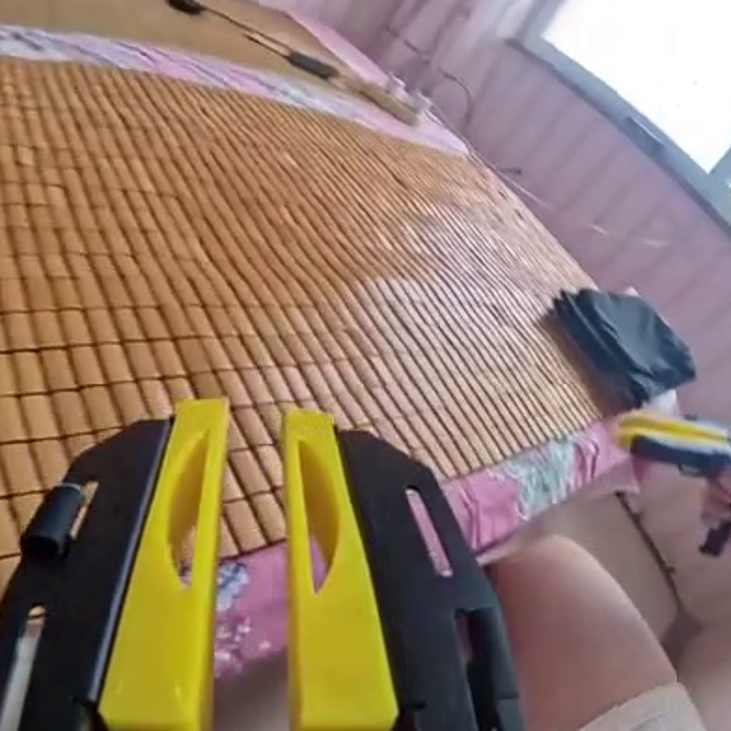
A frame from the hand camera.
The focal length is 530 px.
Question: Verify: the point at [396, 189] has smaller depth from the camera than the point at [543, 10].
Answer: yep

Question: Verify: the point at [418, 138] has smaller depth from the camera than the point at [675, 198].
Answer: yep

Question: Verify: the point at [360, 286] has smaller depth from the camera than the point at [653, 21].
Answer: yep

Question: Estimate how far the point at [675, 198] lies from the point at [109, 79] in the physical scene. Round it.
Answer: around 6 ft

